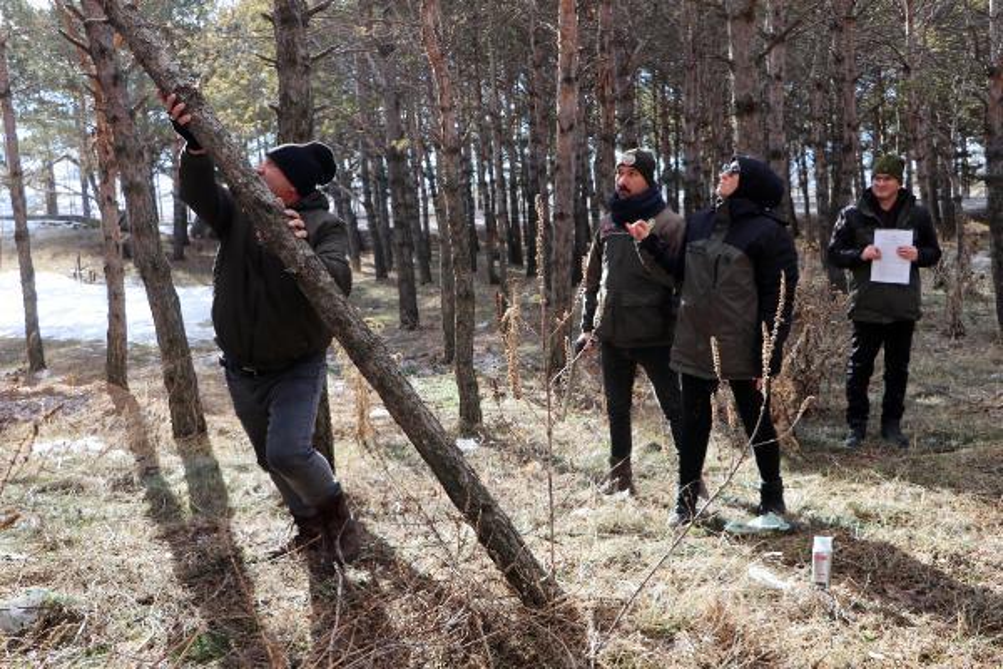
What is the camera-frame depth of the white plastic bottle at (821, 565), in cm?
313.1
